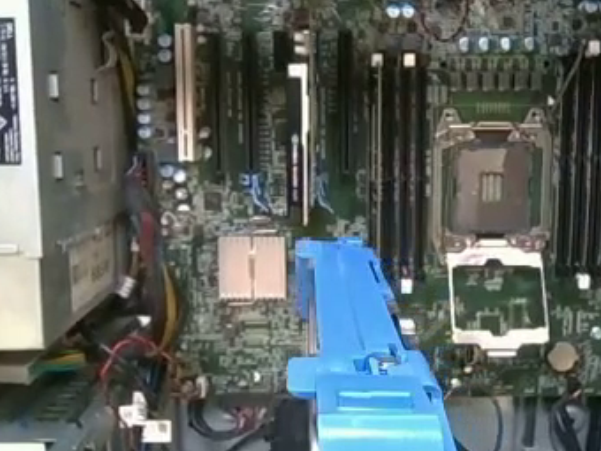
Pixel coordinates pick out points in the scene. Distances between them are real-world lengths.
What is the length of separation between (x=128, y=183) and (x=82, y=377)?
125 millimetres

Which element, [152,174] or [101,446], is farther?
[152,174]

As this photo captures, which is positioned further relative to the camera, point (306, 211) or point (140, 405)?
point (140, 405)

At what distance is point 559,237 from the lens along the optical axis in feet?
1.484

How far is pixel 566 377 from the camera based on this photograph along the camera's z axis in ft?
1.542

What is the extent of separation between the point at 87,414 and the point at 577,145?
0.342m

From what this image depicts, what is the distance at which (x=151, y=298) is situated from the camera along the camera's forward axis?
392mm

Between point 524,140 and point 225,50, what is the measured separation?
0.200m

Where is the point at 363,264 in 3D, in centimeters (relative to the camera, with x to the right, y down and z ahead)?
(1.9, 1.1, 20.6)

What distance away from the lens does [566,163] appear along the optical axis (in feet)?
1.465

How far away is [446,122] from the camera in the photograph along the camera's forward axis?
1.457ft

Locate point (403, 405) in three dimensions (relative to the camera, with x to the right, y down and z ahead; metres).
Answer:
(0.017, 0.029, 0.113)

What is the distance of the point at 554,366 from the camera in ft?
1.520

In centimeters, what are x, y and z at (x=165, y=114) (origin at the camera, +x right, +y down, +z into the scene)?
(-8.7, -7.2, 44.5)

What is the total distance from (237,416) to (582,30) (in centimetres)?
34.1

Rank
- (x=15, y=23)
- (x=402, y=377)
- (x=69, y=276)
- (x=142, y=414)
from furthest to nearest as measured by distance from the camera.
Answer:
(x=142, y=414) > (x=69, y=276) > (x=15, y=23) > (x=402, y=377)

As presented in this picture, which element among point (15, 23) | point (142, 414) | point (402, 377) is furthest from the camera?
point (142, 414)

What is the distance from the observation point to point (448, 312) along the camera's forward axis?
463 millimetres

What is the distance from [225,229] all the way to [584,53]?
25.4 centimetres

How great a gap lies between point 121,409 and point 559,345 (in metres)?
0.286

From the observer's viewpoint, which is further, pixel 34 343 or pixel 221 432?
pixel 221 432

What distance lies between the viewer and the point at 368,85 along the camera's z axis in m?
0.439

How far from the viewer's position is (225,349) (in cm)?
47.0
